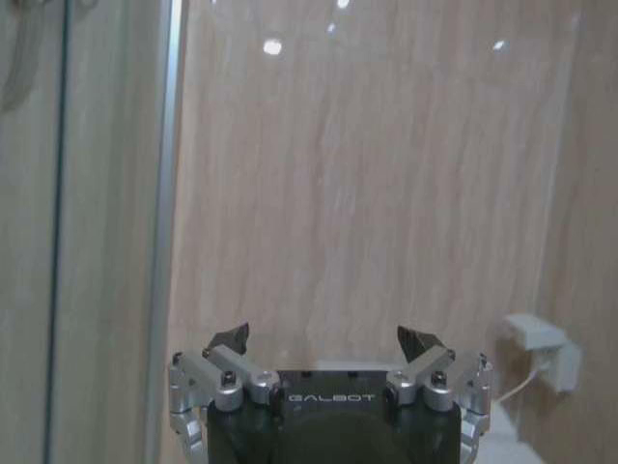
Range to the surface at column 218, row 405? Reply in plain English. Maybe 118 millimetres.
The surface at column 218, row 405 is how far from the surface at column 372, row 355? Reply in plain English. Straight line: 740 millimetres.
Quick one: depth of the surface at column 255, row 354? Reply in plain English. Roughly 752 millimetres from the viewpoint.
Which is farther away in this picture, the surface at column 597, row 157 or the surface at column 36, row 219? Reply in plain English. The surface at column 597, row 157, it's more distant.
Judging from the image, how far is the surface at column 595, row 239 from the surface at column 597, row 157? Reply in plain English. The distance is about 154 millimetres.
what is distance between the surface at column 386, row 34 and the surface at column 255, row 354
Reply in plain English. Somewhere around 680 millimetres.
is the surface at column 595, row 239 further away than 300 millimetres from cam yep
